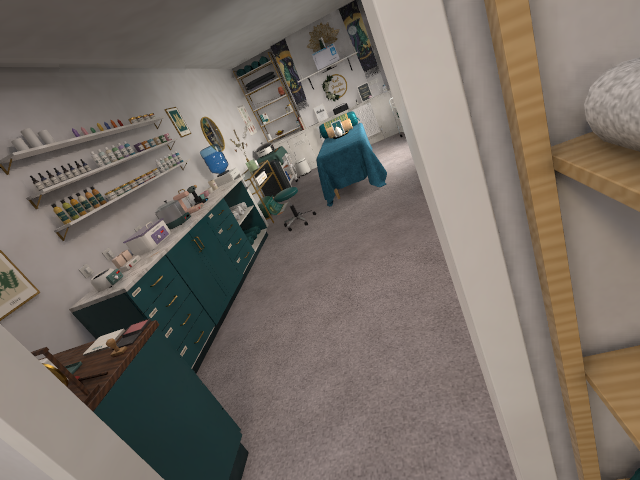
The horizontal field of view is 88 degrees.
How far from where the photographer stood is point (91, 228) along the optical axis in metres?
2.622

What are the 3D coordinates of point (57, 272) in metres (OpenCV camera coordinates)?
(-1.786, 0.221, 2.268)

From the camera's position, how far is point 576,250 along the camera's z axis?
0.490 m

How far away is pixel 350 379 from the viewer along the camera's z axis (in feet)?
6.161

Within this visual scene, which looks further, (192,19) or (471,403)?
(192,19)

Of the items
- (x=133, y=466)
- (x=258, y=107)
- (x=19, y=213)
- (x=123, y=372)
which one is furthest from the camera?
(x=258, y=107)

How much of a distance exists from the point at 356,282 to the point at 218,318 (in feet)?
4.119

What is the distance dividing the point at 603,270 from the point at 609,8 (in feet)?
1.135

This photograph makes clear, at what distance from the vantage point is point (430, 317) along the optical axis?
2.029 m

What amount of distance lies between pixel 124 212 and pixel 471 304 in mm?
3177

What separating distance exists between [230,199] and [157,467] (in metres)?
3.584

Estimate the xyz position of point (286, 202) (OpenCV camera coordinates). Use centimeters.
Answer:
(-58.3, -65.3, 580.7)

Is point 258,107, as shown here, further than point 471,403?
Yes

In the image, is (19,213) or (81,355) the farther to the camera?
(19,213)

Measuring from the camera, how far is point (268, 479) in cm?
157.2

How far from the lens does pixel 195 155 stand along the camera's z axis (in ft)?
14.515

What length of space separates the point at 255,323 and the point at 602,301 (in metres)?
2.568

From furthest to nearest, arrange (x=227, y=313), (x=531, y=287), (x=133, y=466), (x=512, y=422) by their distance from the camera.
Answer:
(x=227, y=313), (x=133, y=466), (x=512, y=422), (x=531, y=287)

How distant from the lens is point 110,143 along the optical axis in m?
3.102

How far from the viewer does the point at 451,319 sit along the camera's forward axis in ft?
6.380

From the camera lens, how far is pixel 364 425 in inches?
63.11

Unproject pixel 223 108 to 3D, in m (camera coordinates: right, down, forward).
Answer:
(-1.678, -2.287, 5.798)

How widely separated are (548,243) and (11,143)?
10.139ft
